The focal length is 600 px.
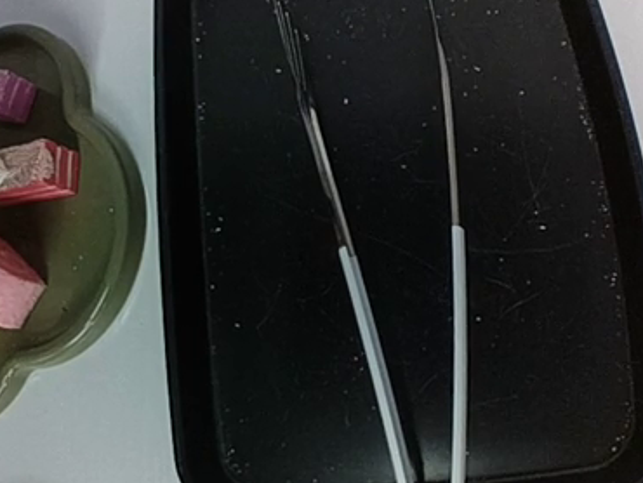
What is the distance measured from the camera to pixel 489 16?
11.93 inches

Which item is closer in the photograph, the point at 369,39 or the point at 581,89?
the point at 581,89

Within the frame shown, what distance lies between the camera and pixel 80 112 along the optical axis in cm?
34.2

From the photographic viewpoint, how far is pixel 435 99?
30.3 cm

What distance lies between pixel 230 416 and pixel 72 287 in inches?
4.84

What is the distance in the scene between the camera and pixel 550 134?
286 millimetres

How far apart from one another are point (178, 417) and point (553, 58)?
0.269 m

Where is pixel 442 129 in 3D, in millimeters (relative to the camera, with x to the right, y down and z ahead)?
(62, -57, 299)

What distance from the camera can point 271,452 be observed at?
0.955 ft

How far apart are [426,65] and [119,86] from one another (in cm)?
18.8

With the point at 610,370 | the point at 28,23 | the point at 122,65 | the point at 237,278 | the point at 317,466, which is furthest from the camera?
the point at 28,23

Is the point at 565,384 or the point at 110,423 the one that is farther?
the point at 110,423

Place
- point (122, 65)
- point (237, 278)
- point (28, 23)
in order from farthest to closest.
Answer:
point (28, 23) > point (122, 65) > point (237, 278)

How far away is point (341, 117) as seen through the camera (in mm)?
313

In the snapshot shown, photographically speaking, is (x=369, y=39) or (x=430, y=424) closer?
(x=430, y=424)

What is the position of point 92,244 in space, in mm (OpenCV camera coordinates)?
(-133, 1, 331)

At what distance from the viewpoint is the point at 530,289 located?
0.276 m

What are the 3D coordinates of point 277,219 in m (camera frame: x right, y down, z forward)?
(-0.023, -0.011, 0.311)

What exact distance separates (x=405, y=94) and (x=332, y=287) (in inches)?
4.24

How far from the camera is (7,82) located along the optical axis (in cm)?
33.6

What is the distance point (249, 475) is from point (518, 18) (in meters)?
0.282

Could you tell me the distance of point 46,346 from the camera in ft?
1.060

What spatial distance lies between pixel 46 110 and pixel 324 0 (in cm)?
19.1
